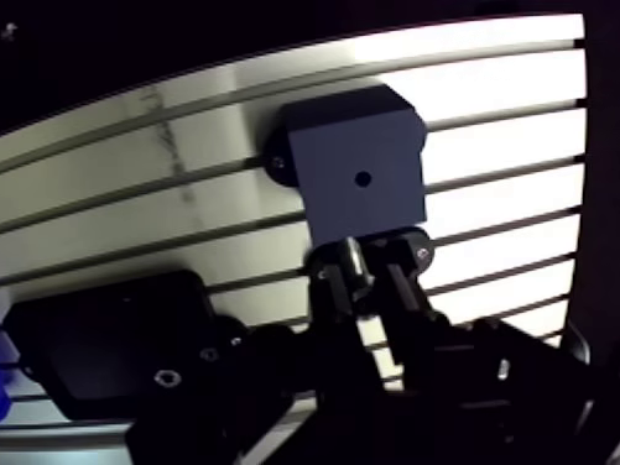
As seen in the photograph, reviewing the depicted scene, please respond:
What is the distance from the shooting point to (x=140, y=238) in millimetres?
356

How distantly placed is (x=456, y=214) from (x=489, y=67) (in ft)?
0.40

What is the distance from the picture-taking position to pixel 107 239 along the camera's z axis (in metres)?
0.35

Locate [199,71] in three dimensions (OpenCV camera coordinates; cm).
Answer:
(-7.3, -10.9, 30.2)

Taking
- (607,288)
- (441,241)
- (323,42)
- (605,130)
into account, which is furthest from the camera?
(607,288)

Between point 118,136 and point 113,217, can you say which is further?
point 113,217

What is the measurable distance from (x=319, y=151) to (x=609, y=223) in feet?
5.71

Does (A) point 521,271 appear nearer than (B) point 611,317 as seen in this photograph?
Yes

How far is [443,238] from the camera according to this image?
1.273 ft

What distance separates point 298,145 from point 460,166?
15.3 cm

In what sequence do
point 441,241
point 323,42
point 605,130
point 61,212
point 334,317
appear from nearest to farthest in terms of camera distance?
point 334,317 < point 323,42 < point 61,212 < point 441,241 < point 605,130

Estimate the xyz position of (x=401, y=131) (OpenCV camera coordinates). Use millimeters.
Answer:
(52, -57, 263)

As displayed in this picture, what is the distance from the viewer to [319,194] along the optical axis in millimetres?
277

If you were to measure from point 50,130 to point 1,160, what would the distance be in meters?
0.05

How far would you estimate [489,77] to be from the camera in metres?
0.32

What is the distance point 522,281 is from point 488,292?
3.7cm

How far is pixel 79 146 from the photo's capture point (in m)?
0.32

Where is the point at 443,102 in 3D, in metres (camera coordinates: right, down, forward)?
(0.098, -0.095, 0.327)

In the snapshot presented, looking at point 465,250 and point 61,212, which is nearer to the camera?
point 61,212

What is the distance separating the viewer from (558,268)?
0.41 m

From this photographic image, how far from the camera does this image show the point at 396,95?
284mm

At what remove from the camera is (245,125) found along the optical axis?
12.73 inches

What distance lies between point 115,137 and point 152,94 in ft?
0.14
